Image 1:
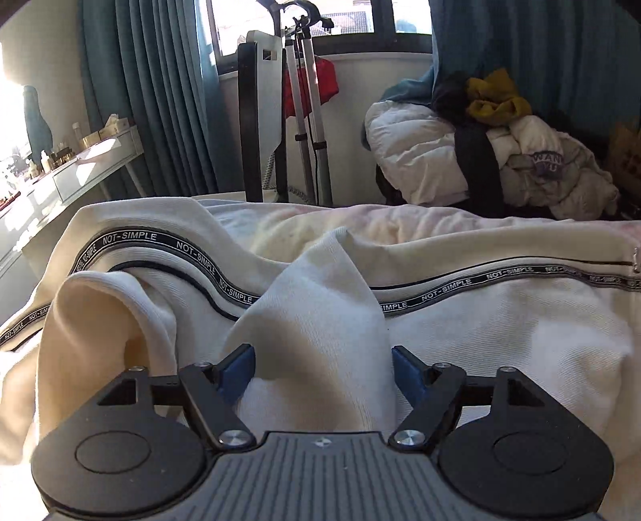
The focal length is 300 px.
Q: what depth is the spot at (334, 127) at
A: 120.2 cm
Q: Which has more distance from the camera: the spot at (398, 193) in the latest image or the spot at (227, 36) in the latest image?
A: the spot at (227, 36) in the latest image
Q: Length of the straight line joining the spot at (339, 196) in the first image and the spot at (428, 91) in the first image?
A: 66.4 cm
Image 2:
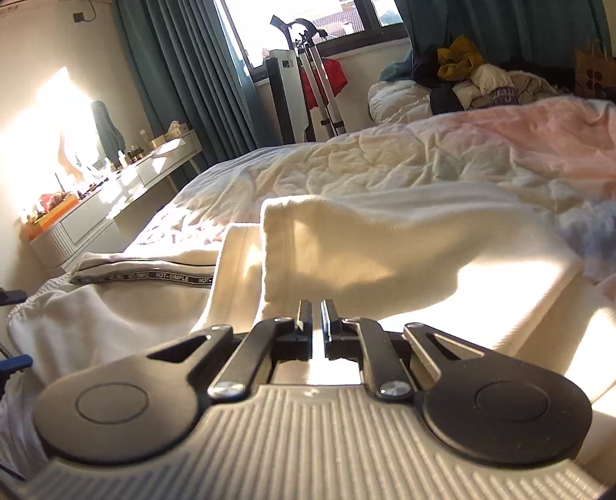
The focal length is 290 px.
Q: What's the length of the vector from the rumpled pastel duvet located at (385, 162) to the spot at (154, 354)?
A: 45.0 cm
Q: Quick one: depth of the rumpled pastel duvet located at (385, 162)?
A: 45.4 cm
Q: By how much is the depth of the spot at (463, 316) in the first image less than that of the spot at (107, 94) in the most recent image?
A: 116.0 cm
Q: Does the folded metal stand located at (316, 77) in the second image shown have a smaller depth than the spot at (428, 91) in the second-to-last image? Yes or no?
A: no
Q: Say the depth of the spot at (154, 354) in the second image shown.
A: 6.3 cm
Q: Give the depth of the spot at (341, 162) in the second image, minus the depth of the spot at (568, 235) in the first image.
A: 29.1 cm
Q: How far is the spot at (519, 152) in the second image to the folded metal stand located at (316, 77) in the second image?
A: 118.6 cm
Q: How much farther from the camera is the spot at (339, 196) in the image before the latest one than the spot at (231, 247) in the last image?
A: 112.1 cm
